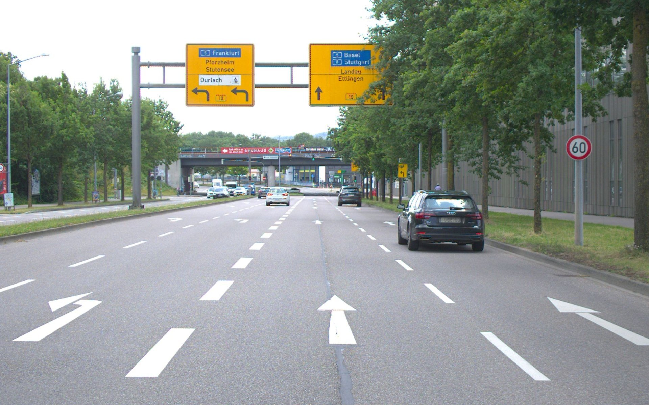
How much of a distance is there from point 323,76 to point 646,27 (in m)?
33.4

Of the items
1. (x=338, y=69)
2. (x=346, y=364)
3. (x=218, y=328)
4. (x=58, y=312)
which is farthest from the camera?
(x=338, y=69)

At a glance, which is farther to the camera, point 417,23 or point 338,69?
point 338,69

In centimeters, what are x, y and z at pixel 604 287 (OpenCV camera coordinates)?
(433, 136, 1778)

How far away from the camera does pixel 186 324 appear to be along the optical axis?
40.2 ft

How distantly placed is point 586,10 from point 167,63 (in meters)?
33.2

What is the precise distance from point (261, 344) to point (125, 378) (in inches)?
88.2

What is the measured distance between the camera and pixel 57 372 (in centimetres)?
909

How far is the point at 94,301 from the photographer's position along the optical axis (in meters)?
14.5

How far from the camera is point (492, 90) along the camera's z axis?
34.2 meters

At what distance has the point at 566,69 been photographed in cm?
3026

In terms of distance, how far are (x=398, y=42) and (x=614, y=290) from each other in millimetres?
31926

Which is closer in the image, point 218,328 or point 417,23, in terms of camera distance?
point 218,328

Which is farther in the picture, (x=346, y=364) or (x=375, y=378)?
(x=346, y=364)

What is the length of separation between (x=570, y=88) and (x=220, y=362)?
79.1 feet

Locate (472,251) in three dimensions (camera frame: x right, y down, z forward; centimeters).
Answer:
(357, 126, 2752)

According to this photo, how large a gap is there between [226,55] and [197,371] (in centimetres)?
4625

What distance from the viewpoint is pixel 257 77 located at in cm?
5462

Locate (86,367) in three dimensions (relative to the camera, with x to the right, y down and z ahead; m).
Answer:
(-1.91, 1.36, 9.38)

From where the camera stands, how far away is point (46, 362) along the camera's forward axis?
9489 mm

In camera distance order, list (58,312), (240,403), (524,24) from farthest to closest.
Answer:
(524,24) → (58,312) → (240,403)

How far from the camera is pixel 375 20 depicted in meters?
52.5

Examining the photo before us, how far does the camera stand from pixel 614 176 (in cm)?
5159
